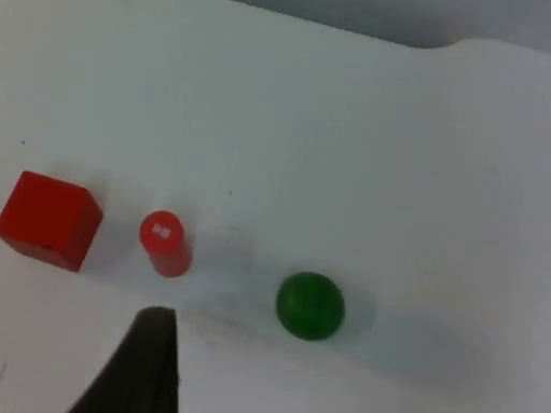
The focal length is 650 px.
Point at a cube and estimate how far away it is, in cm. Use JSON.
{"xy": [51, 218], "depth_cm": 44.0}
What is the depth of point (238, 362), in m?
0.44
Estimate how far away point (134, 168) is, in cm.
50.7
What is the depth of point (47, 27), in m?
0.57
